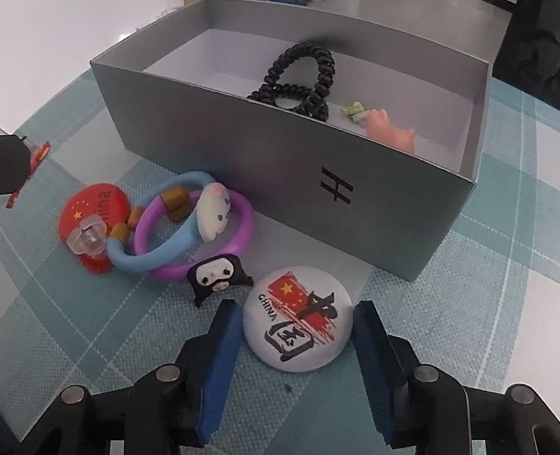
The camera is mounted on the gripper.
How far is the white badge near column 296, row 317 from me, looking through this camera? Measure in metres.
Answer: Roughly 0.120 m from the viewpoint.
please estimate depth for the grey box near column 290, row 151
Measure in metres.
Answer: I'd say 0.110 m.
I want to know how far the point at column 121, row 89 is from the camera. Measure in metres.
Answer: Around 0.137 m.
Tell me how far into the scene the point at column 287, row 209 sits, measured from the camera. Measure in metres.
Answer: Around 0.139 m.
Looking at this photo, what's the depth of the point at column 255, row 267? Measure in metres.
Answer: Depth: 0.139 m.
For the log: distance between the point at column 287, row 209 and the grey box near column 290, row 151? Measure in metres.
Answer: It comes to 0.034 m.
I'd like the distance from the camera to the point at column 48, row 361. Measure in metres.
Answer: The point at column 48, row 361 sits about 0.115 m away.
